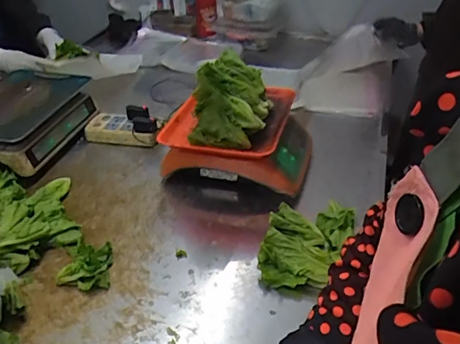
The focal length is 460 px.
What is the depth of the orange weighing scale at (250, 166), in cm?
97.5
